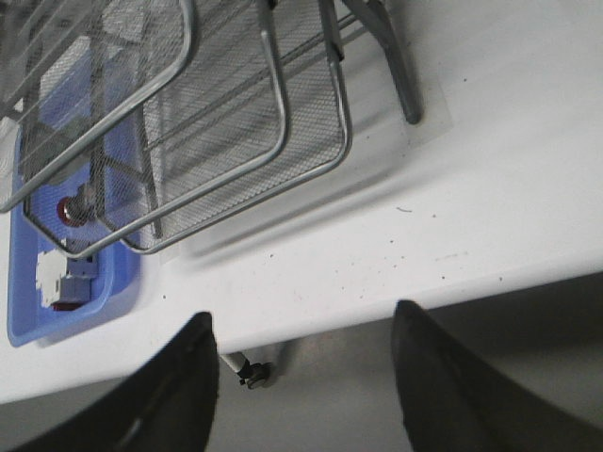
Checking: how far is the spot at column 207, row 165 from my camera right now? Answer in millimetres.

Roughly 438 millimetres from the viewpoint.

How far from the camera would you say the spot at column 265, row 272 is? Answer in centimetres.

Roughly 37.1 centimetres.

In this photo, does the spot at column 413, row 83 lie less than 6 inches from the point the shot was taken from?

nope

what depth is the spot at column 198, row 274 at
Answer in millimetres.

About 425 millimetres.

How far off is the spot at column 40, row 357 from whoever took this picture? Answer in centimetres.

About 58.7 centimetres.

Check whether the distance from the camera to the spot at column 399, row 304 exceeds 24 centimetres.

nope

